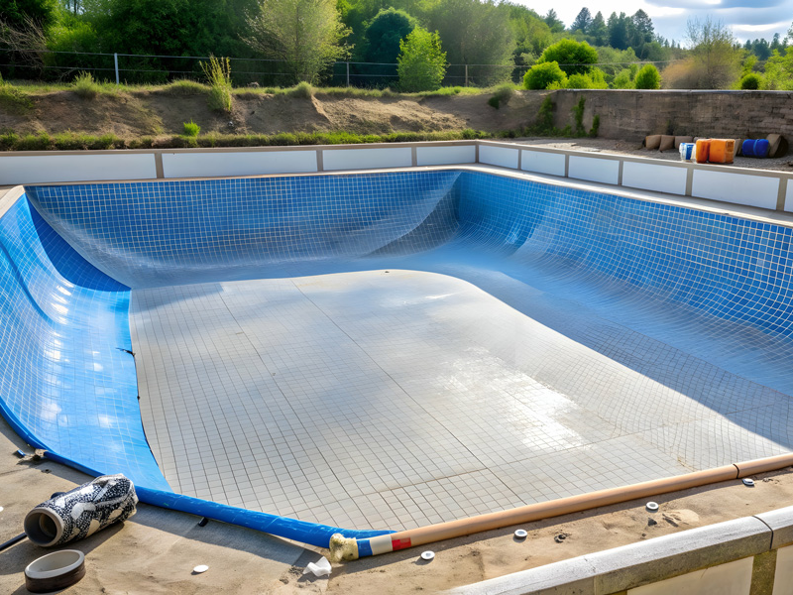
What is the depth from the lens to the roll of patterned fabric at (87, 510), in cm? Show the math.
Opposite edges: (26, 535), (135, 489)
Actual size across the line of sight: about 27.3 cm
Apparent size = sqrt((135 - 26)^2 + (535 - 489)^2) = 118 px
Focal length: about 700 px
Depth = focal length * actual size / apparent size = 700 * 27.3 / 118 = 161.9 cm
